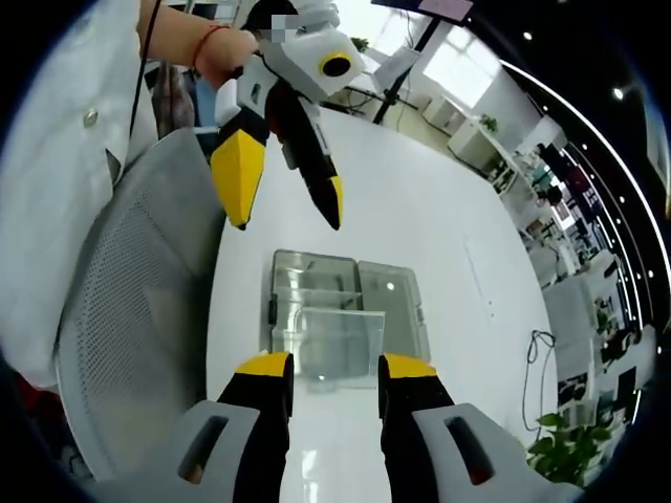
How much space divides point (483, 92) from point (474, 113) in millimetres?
656

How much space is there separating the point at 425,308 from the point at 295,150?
0.336 meters

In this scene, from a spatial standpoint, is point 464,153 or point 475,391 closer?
point 475,391

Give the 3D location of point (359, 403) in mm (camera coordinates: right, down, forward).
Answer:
(31, 202, 254)

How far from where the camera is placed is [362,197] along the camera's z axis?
1.508ft

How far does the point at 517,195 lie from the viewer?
1487mm

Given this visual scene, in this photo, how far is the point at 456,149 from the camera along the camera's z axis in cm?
312.2

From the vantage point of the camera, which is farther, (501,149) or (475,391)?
(501,149)

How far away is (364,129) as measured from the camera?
0.658 metres

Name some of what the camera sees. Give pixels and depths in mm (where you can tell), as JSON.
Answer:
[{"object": "clear divider", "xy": [341, 347]}, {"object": "grey mesh chair", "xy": [137, 304]}, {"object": "box", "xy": [346, 284], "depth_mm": 320}]

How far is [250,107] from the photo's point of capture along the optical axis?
9.9 cm

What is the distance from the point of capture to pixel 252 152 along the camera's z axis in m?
0.101

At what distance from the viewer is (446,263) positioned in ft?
1.509

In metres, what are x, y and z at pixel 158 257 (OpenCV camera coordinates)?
(-0.207, 0.001, 0.199)

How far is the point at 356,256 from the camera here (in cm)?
37.6

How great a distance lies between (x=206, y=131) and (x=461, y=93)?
540.1 cm

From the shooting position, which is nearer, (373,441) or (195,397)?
(195,397)

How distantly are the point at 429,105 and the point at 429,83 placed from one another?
55.2 centimetres
